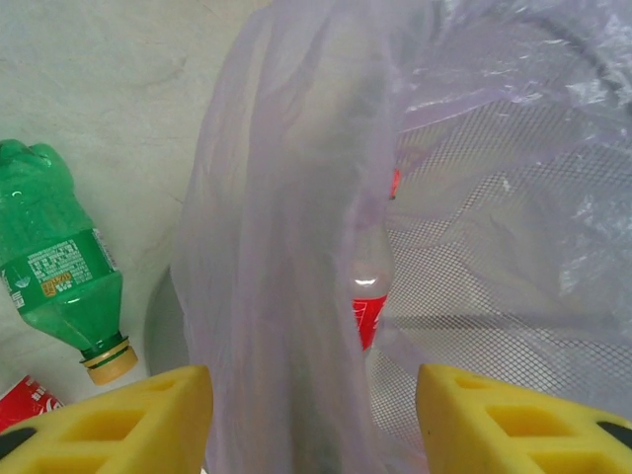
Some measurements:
> Tell me how far into the scene the green bottle @ (59, 271) sits, measured from the camera.
(A) 67.4 centimetres
(B) 39.4 centimetres
(C) 23.1 centimetres
(C) 23.1 centimetres
> Which is nearest the camera out of the point at (532, 152) and the point at (413, 342)?
(A) the point at (532, 152)
(B) the point at (413, 342)
(A) the point at (532, 152)
> Is the point at (212, 64) at less than 60 centimetres from the camera?
(A) Yes
(B) No
(A) Yes
> From the viewpoint of this shot, is the point at (20, 286) under 30 centimetres away?
(A) No
(B) Yes
(B) Yes
> How much is the distance from the green bottle @ (59, 271) to the point at (105, 34)?
(A) 21.7 centimetres
(B) 13.7 centimetres
(C) 8.7 centimetres
(A) 21.7 centimetres
> How far from the camera would you say the point at (164, 105) is?
(A) 34.4 centimetres
(B) 19.7 centimetres
(C) 11.3 centimetres
(A) 34.4 centimetres
> What is the depth value of the point at (105, 34)?
(A) 32.6 centimetres
(B) 14.9 centimetres
(A) 32.6 centimetres
> Would the point at (38, 22) be more than 10 centimetres from the camera in this shot?
(A) Yes
(B) No
(A) Yes
